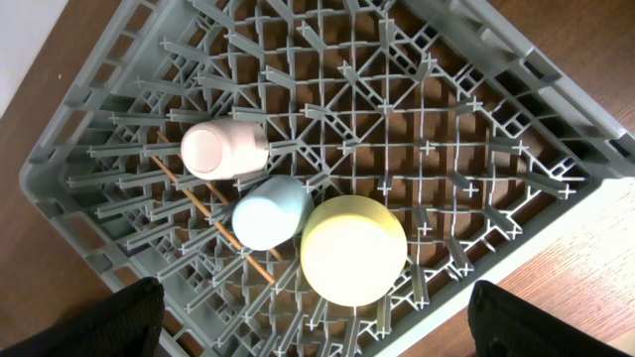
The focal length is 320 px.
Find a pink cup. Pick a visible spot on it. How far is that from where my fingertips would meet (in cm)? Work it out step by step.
Where the fingertips would meet: at (314, 295), depth ≈ 9.5 cm
Pink cup: at (223, 144), depth ≈ 31.7 cm
Forward = object depth - fingertip depth = 31.7 - 9.5 = 22.2 cm
Right of the fingertips ≈ -8.9 cm
Down from the fingertips ≈ -6.7 cm
Straight-line distance = sqrt(forward^2 + right^2 + down^2) = sqrt(22.2^2 + (-8.9)^2 + (-6.7)^2) = 24.8 cm
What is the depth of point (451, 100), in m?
0.36
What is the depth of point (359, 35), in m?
0.36
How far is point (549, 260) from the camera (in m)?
0.36
